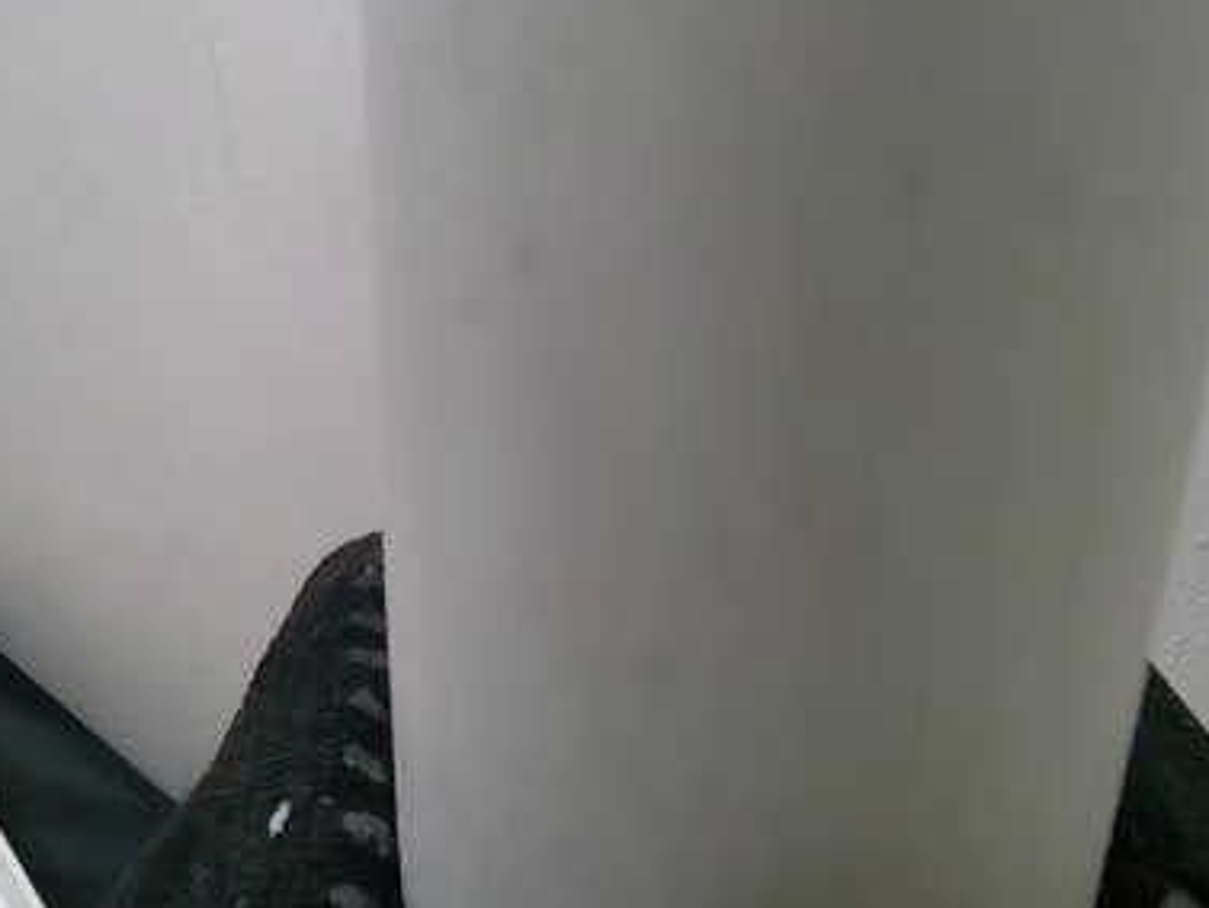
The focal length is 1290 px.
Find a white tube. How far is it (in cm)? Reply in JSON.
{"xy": [822, 72], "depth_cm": 4.8}
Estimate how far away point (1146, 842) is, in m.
0.06
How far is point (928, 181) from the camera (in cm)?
5.0
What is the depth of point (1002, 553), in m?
0.06
